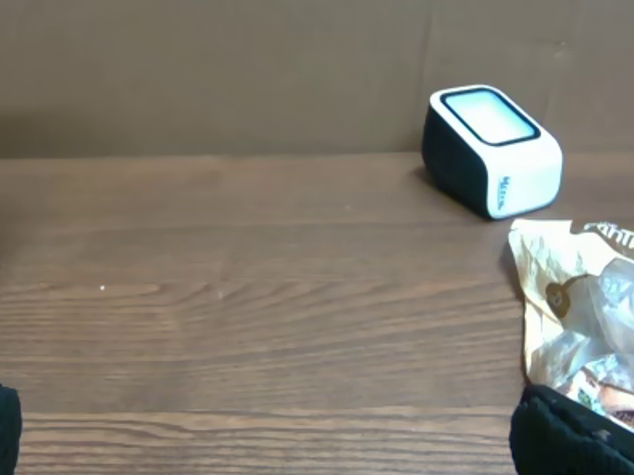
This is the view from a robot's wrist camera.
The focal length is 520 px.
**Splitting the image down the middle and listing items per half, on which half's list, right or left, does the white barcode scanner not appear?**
Left

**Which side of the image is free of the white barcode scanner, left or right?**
Left

